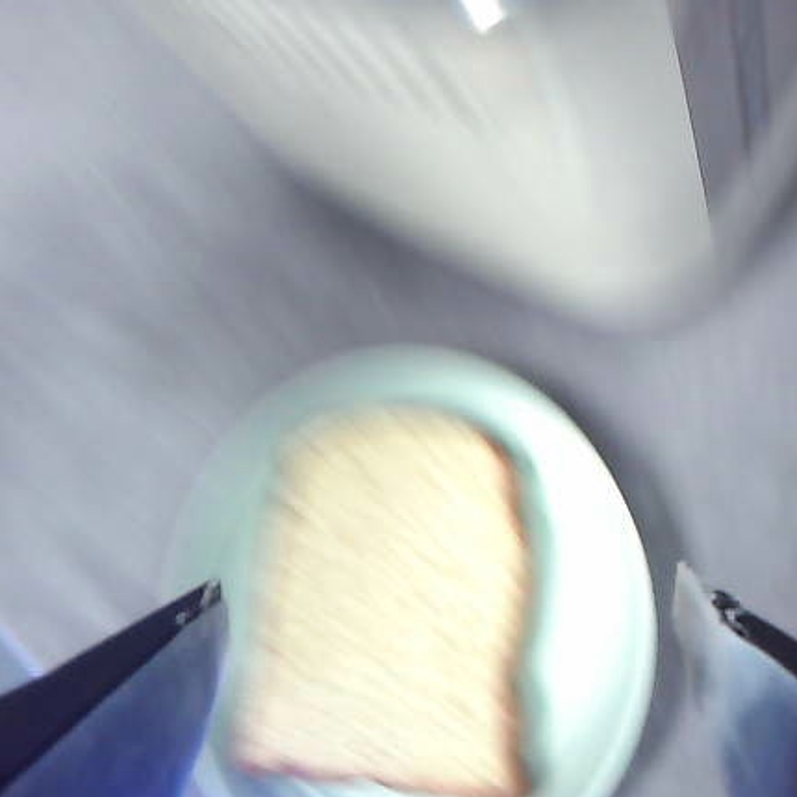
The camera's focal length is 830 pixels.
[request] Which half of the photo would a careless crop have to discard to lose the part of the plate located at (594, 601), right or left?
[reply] right
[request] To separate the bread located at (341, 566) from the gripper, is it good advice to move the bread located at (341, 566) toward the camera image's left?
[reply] yes
